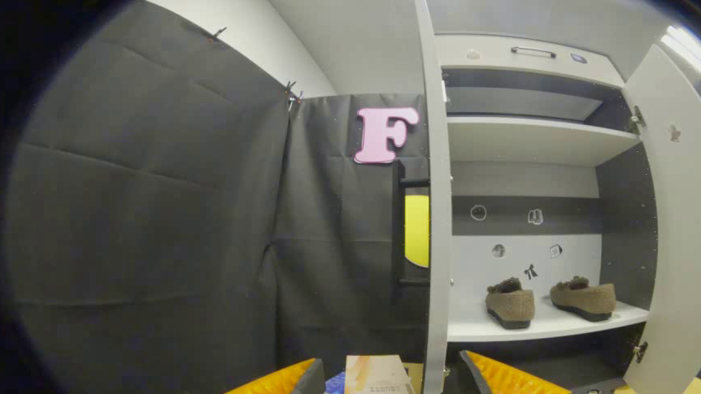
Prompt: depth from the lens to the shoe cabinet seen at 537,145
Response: roughly 52.7 cm

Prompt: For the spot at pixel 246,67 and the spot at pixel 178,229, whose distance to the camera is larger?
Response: the spot at pixel 246,67

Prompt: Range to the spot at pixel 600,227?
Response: roughly 50.6 cm

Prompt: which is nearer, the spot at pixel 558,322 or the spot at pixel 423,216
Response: the spot at pixel 558,322

